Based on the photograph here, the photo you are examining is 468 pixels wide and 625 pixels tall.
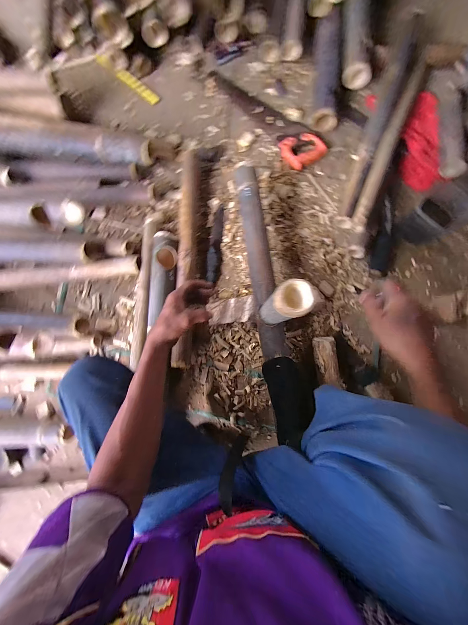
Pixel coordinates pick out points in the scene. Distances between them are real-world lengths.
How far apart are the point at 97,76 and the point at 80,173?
0.36 metres

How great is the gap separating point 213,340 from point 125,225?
0.46 meters

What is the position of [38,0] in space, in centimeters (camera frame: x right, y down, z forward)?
(-63.1, -100.7, 71.6)

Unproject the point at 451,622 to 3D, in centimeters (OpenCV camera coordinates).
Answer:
(15.0, 21.3, 15.2)

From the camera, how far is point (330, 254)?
2.231ft

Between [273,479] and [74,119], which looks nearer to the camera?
[273,479]

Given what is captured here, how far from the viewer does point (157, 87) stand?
2.551 ft

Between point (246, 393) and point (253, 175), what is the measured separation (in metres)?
0.61

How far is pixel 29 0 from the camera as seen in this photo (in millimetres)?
714

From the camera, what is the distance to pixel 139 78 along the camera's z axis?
2.544ft

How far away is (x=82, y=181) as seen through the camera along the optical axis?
0.69m

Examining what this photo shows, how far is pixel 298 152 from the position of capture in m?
0.71

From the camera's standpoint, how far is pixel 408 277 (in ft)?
2.24

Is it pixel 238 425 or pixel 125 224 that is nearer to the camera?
pixel 238 425

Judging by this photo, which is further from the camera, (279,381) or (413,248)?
(413,248)

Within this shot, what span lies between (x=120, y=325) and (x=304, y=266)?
1.948ft

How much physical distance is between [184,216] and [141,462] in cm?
59.6

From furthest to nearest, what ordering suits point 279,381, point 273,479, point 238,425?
point 238,425 → point 279,381 → point 273,479

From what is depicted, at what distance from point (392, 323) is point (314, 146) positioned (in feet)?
2.16

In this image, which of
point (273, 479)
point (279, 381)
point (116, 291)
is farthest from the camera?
point (116, 291)

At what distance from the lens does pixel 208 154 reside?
2.384 ft

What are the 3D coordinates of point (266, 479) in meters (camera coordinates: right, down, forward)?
(0.049, 0.256, 0.340)

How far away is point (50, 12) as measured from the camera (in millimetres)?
673
